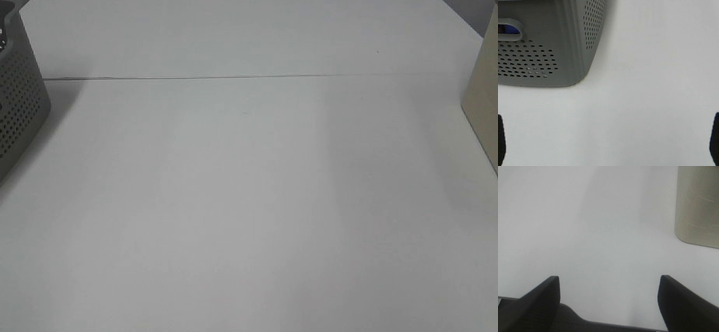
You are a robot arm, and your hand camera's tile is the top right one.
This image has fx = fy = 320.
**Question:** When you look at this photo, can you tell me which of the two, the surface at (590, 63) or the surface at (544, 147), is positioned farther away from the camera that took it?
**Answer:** The surface at (590, 63).

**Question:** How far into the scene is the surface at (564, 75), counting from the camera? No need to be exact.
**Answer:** 446 millimeters.

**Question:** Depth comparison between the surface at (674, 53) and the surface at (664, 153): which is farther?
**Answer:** The surface at (674, 53).

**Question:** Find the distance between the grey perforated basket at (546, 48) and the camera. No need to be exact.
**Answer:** 396 millimeters.

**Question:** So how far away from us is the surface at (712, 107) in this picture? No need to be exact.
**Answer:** 445 millimeters.

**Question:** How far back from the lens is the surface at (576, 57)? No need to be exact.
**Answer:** 426 millimeters.

